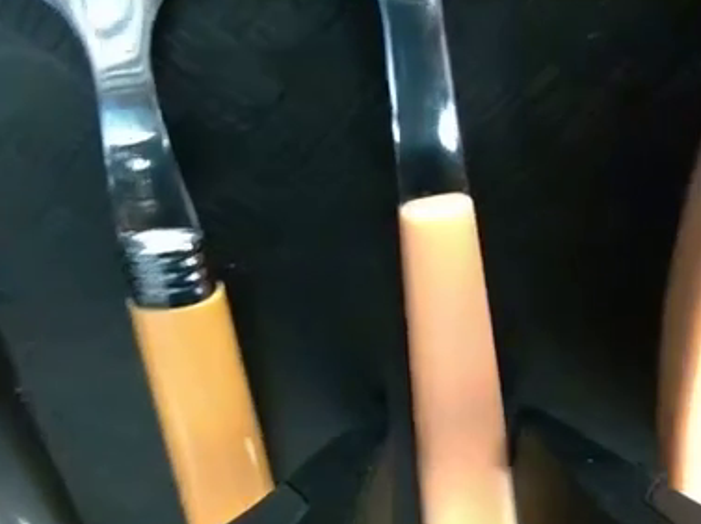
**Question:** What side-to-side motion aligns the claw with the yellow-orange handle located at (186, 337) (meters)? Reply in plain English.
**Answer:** The side offset from the fingertips to the yellow-orange handle located at (186, 337) works out to 0.042 m left.

